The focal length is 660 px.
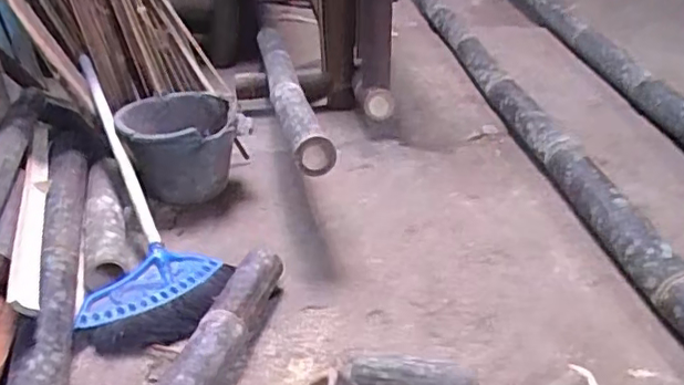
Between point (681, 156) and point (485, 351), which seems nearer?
point (485, 351)

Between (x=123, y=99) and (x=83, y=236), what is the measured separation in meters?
0.436

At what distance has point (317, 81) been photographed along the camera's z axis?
1.755m

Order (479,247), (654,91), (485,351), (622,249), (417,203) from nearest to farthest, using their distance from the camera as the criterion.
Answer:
1. (485,351)
2. (622,249)
3. (479,247)
4. (417,203)
5. (654,91)

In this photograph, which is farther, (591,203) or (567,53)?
(567,53)

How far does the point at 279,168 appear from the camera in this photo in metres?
1.506

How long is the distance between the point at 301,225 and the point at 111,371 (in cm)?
45.8

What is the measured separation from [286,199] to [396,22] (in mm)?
1212

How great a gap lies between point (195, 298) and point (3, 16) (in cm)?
87.6

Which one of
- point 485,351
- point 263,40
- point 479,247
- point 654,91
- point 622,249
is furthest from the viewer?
point 263,40

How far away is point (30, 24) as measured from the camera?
1.224m

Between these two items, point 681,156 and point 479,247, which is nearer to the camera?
point 479,247

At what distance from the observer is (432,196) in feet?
4.357

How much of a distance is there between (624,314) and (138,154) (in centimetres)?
89.0

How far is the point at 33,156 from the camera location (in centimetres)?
126.0

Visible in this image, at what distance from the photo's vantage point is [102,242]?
1063mm

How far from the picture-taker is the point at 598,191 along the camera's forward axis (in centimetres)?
119.6

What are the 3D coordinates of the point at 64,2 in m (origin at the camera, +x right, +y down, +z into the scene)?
(-0.561, -0.384, 1.327)

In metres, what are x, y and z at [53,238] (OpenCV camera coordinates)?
(-0.458, 0.073, 1.042)

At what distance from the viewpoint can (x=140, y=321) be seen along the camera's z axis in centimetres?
95.8

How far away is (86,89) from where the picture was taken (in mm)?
1319

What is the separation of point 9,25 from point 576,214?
1257 mm

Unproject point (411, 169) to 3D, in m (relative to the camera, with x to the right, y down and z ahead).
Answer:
(0.159, -0.052, 1.505)
